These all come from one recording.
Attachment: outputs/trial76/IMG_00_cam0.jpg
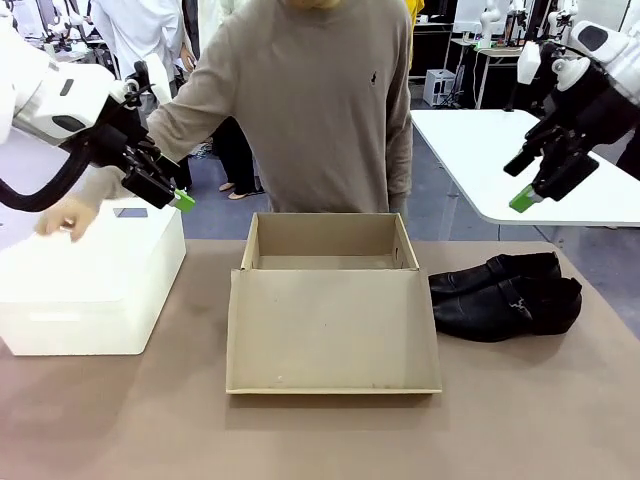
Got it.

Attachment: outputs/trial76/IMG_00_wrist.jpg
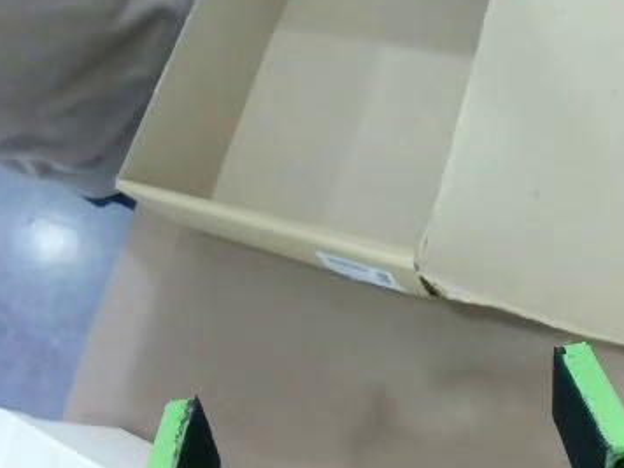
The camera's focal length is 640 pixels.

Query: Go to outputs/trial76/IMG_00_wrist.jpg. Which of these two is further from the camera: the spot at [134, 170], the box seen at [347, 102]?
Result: the box seen at [347, 102]
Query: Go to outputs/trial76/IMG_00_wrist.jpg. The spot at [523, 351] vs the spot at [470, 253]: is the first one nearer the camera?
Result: no
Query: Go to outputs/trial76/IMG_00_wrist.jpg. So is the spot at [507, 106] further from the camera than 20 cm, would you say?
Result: yes
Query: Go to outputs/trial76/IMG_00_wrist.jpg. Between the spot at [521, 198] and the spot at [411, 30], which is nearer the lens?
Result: the spot at [521, 198]
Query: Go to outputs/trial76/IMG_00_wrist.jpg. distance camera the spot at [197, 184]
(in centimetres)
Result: about 50.8 cm
